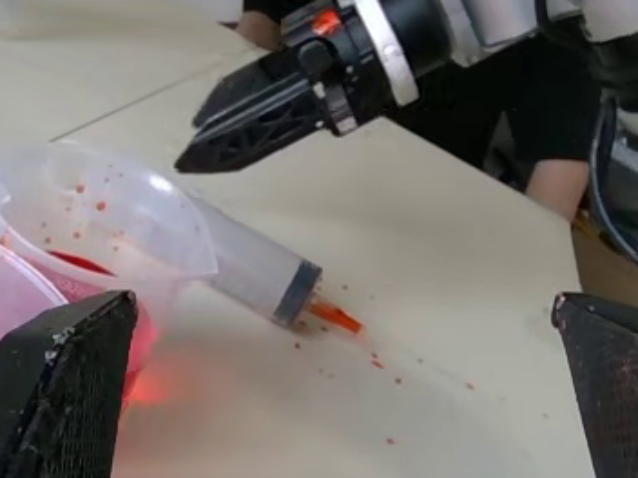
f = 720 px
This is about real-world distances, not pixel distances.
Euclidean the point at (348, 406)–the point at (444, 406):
67 mm
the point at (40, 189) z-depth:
261 mm
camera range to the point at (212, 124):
321 mm
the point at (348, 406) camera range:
349 mm
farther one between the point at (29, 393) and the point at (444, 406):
the point at (444, 406)
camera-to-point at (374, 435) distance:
342 mm
